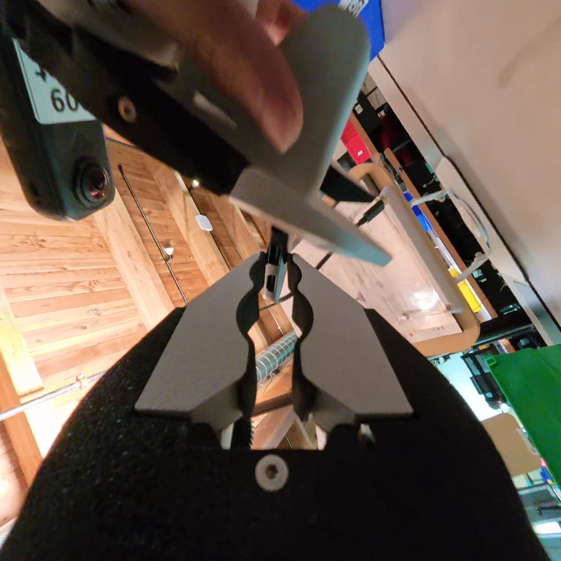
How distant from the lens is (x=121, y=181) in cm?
371.5

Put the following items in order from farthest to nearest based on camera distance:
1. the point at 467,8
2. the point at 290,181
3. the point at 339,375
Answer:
the point at 467,8 > the point at 290,181 > the point at 339,375

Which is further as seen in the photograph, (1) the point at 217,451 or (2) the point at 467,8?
(2) the point at 467,8

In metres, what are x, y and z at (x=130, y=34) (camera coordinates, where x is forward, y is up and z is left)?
(0.081, 0.072, 0.044)

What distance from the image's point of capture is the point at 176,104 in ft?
0.271

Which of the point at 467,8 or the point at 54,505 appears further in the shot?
the point at 467,8

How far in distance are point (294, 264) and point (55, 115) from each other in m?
0.127

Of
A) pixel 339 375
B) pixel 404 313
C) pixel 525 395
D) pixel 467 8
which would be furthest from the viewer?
pixel 404 313

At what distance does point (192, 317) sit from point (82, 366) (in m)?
2.852

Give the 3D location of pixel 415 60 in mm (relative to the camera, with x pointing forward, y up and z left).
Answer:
(324, 252, -155)

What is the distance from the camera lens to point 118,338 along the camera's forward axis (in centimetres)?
264.0

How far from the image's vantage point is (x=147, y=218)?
3758 mm

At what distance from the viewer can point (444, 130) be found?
1.225ft

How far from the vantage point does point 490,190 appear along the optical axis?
13.49 inches

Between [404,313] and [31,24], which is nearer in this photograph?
[31,24]

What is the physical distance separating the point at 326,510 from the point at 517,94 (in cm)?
26.7

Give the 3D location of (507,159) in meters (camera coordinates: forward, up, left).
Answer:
(0.257, 0.110, -0.206)

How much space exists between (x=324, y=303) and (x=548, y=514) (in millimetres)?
3127

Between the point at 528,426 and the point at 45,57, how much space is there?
0.374 meters

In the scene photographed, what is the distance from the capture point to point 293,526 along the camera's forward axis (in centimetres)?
4.3

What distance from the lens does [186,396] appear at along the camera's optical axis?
66mm

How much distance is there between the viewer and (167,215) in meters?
4.151

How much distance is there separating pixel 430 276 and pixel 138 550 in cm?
44.3
